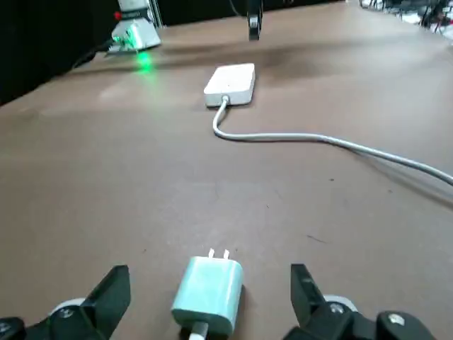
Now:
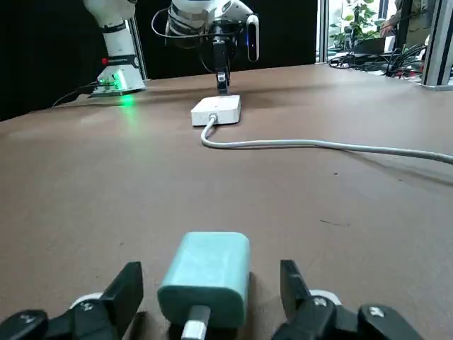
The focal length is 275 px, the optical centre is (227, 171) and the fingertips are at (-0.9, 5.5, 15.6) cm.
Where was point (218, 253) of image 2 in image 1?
[215, 281]
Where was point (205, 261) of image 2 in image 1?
[205, 288]
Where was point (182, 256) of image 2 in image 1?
[188, 282]
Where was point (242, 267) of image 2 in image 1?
[233, 294]
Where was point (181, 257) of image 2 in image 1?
[187, 283]
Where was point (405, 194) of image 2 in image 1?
[392, 210]
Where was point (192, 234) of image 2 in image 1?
[196, 260]
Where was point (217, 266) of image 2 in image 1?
[214, 294]
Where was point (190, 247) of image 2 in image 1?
[194, 274]
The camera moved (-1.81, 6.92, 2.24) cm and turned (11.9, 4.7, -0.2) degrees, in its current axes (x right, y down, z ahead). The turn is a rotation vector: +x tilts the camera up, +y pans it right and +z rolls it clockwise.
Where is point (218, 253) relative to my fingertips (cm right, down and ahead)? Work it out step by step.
Same point in image 1: (215, 281)
Lens distortion: small
With the camera's turn undone = (215, 281) rotated by (-11.9, -4.7, 0.2) degrees = (189, 356)
Parallax in y = 356 - 253 = 103 px
Pixels from centre = 356 - 171 = 185 px
Depth = (focal length * move down - pixels from centre * move ahead) / parallax = (275 * 6.92 - 185 * 2.24) / 103 = (1903 - 414.4) / 103 = 1488.6 / 103 = 14.5 cm
Right of the camera = (x - centre x) * depth / focal length = (218 - 227) * 14.5 / 275 = -0.5 cm
Down from the camera = (y - centre y) * depth / focal length = (253 - 171) * 14.5 / 275 = 4.3 cm
Offset = (right, down, depth) - fingertips = (-0.5, 4.3, 14.5) - (-0.9, 5.5, 15.6) = (0.4, -1.2, -1.1) cm
Would the fingertips close on that exact spot? maybe
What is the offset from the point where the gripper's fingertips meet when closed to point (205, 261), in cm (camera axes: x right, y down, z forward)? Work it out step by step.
Same point in image 1: (205, 288)
Lens distortion: small
With the camera's turn undone = (205, 288) rotated by (-11.9, -4.7, 0.2) degrees = (177, 365)
Parallax in y = 365 - 261 = 104 px
Pixels from centre = 365 - 171 = 194 px
Depth = (focal length * move down - pixels from centre * move ahead) / parallax = (275 * 6.92 - 194 * 2.24) / 104 = (1903 - 434.56) / 104 = 1468.44 / 104 = 14.1 cm
Right of the camera = (x - centre x) * depth / focal length = (205 - 227) * 14.1 / 275 = -1.1 cm
Down from the camera = (y - centre y) * depth / focal length = (261 - 171) * 14.1 / 275 = 4.6 cm
Offset = (right, down, depth) - fingertips = (-1.1, 4.6, 14.1) - (-0.9, 5.5, 15.6) = (-0.2, -0.9, -1.5) cm
Would the fingertips close on that exact spot? maybe
